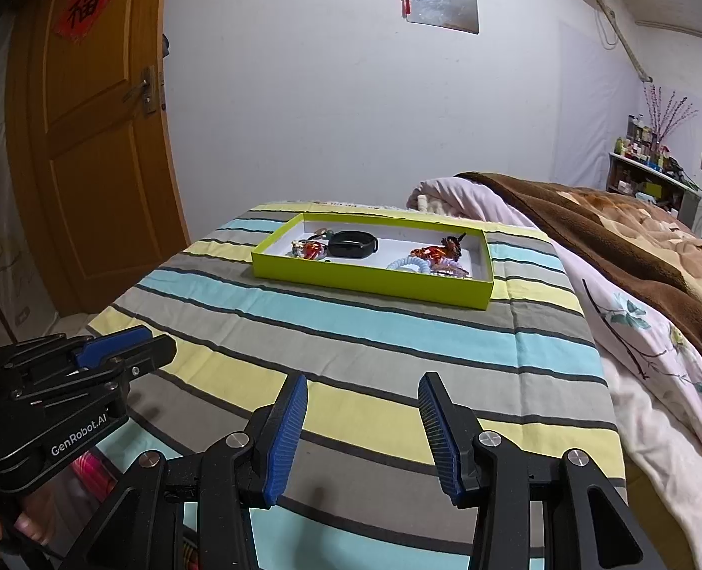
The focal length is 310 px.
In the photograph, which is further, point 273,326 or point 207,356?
point 273,326

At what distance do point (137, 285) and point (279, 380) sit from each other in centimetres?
30.6

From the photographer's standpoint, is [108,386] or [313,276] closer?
[108,386]

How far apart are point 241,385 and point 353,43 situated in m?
1.422

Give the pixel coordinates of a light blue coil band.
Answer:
(410, 265)

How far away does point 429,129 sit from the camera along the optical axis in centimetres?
132.7

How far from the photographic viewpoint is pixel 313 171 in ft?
4.442

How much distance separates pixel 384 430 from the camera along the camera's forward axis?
194mm

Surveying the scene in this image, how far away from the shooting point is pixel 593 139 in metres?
1.448

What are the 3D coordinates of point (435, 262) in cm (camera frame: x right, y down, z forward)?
(10.4, -2.8, 36.9)

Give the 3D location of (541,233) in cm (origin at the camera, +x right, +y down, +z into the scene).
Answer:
(33.9, -9.7, 47.2)

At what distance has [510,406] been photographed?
0.653ft

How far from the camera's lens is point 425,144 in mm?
1366

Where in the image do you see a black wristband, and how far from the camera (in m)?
(354, 244), 0.390 m

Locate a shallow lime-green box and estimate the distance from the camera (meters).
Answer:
[363,280], 0.326 meters

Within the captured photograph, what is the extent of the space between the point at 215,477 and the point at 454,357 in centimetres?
22.6

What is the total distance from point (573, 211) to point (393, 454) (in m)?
0.774

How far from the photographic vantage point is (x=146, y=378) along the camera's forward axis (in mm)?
230

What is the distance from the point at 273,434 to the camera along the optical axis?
7.8cm

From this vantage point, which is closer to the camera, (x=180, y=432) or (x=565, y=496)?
(x=565, y=496)
